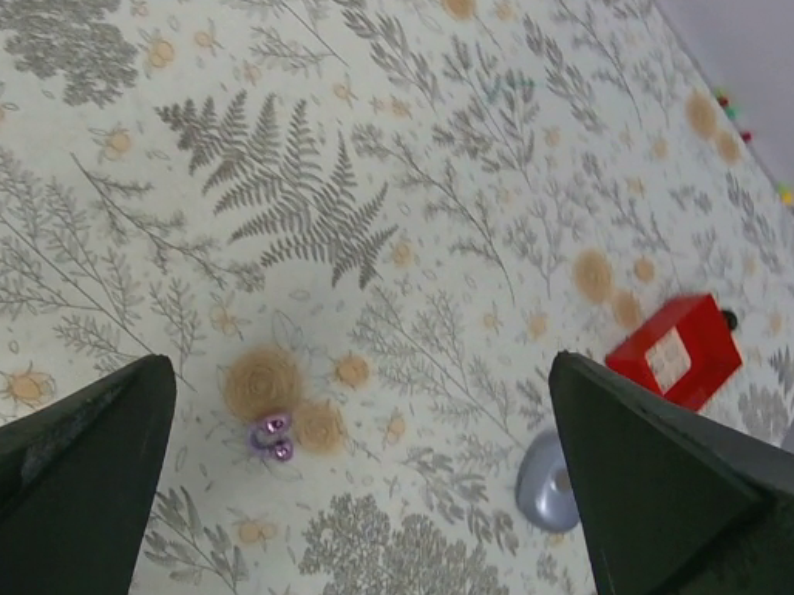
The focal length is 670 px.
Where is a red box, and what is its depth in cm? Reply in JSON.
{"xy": [678, 356], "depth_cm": 52.4}
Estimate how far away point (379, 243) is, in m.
0.42
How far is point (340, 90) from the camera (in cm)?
41.9
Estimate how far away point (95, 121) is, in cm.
35.0
